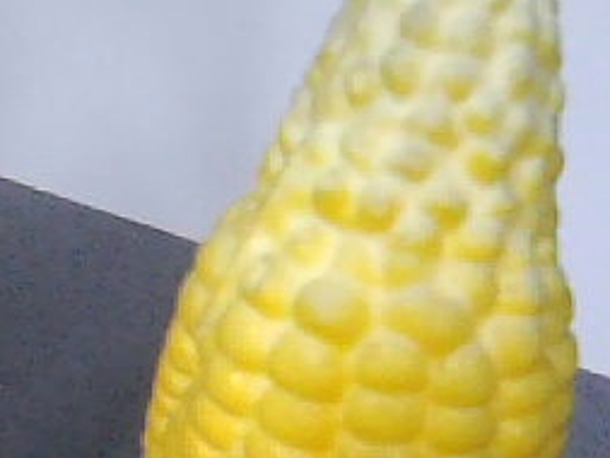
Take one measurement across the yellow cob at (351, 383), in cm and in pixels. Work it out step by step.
Actual size ≈ 4.0 cm
Opposite edges: (157, 372), (571, 397)
Apparent size = √((571 − 157)² + (397 − 372)²) = 415 px
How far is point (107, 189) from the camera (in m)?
0.755
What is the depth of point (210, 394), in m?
0.103
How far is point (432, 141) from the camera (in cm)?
9.7
